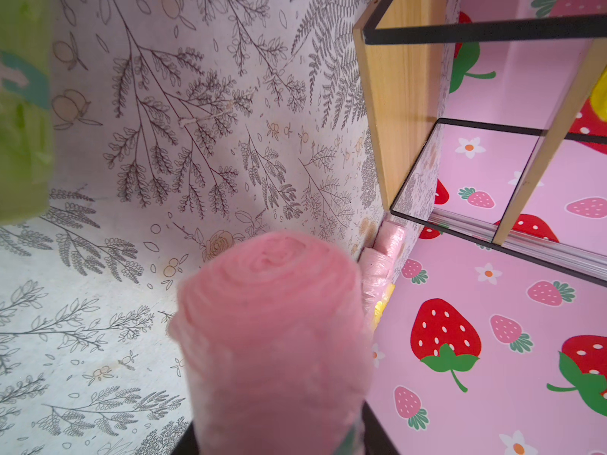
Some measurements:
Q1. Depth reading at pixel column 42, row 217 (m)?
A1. About 0.110m

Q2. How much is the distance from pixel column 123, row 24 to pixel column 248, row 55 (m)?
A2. About 0.073m

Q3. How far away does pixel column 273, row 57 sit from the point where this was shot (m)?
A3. About 0.185m

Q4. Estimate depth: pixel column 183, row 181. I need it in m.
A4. About 0.158m

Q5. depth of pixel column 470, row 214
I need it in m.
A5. About 0.798m

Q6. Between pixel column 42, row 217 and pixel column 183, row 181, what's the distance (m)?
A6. About 0.069m

